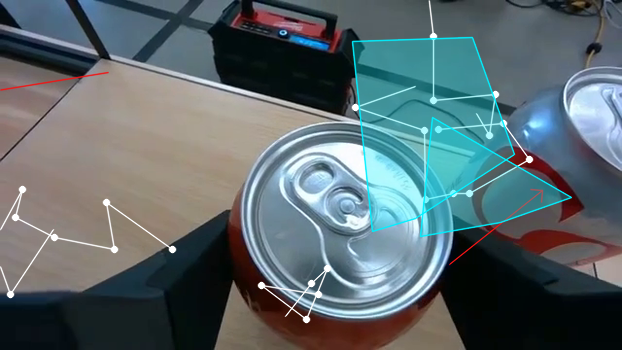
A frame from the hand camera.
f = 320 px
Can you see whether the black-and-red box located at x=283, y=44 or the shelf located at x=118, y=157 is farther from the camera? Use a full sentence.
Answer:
Comparing the black-and-red box located at x=283, y=44 with the shelf located at x=118, y=157, the object at greater depth is the black-and-red box.
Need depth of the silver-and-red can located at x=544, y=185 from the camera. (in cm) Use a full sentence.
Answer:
In camera coordinates, the silver-and-red can located at x=544, y=185 has a depth of 10.9 centimetres.
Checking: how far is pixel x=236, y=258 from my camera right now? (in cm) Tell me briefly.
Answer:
Looking through the camera, pixel x=236, y=258 is about 8.6 centimetres away.
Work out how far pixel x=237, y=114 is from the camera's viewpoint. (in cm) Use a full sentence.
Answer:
From the viewpoint of this photo, pixel x=237, y=114 is 25.2 centimetres away.
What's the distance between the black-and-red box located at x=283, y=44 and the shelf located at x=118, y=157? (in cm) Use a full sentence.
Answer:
The distance from the black-and-red box located at x=283, y=44 to the shelf located at x=118, y=157 is 96.8 centimetres.
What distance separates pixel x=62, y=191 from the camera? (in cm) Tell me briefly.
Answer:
Along the camera's viewing axis, pixel x=62, y=191 is 21.0 centimetres out.
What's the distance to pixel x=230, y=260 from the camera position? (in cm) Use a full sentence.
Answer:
From the viewpoint of this photo, pixel x=230, y=260 is 8.8 centimetres away.
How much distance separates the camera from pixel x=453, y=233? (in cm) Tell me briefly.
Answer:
The distance between the lens and pixel x=453, y=233 is 9.1 centimetres.
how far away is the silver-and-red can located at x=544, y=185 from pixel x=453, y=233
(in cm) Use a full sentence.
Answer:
Measured point to point, pixel x=453, y=233 and the silver-and-red can located at x=544, y=185 are 4.6 centimetres apart.
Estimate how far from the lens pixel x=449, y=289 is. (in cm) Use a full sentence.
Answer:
From where the picture was taken, pixel x=449, y=289 is about 9.5 centimetres away.
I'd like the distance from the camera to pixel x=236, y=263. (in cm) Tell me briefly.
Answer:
In camera coordinates, pixel x=236, y=263 has a depth of 8.6 centimetres.
